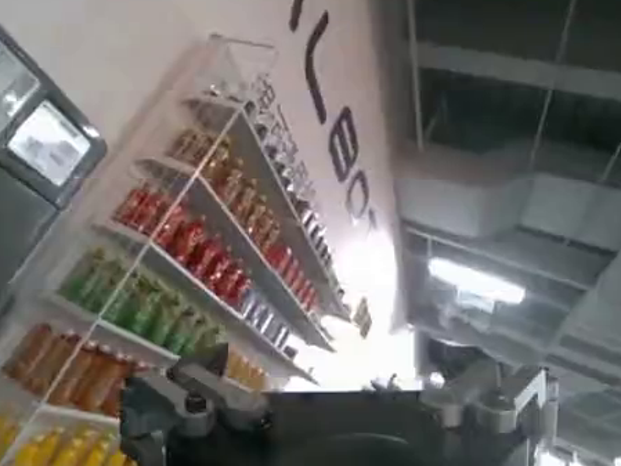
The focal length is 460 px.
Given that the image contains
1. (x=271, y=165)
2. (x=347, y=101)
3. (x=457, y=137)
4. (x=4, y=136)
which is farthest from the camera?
(x=457, y=137)

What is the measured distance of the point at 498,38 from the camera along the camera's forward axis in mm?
3455

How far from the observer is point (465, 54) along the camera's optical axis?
354.3cm

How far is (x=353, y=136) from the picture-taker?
12.548 ft

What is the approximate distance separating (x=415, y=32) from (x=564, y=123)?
5.595ft

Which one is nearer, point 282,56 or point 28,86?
point 28,86

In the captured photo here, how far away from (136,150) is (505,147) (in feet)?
13.02

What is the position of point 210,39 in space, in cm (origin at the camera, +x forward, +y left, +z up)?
(198.7, 42.9, 83.3)

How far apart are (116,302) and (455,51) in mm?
3123

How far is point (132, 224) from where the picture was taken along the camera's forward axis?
1696 millimetres

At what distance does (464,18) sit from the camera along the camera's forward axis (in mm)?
3645

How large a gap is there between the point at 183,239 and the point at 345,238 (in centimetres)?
271.1

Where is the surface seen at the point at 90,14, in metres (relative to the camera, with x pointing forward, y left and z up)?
(1.486, 0.712, 0.706)

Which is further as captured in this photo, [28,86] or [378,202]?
[378,202]

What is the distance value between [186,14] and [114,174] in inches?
27.75

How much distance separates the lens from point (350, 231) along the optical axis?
4558 mm

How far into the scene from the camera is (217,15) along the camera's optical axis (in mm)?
2008

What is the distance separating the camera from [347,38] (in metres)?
3.15

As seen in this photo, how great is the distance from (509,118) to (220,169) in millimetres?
3702

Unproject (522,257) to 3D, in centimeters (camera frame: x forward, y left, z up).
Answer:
(571.2, -265.3, -31.4)

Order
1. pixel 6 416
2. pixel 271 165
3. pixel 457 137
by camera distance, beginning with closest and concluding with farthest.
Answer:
1. pixel 6 416
2. pixel 271 165
3. pixel 457 137

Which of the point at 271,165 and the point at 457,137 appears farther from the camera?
the point at 457,137

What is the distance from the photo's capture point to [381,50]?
12.152 feet
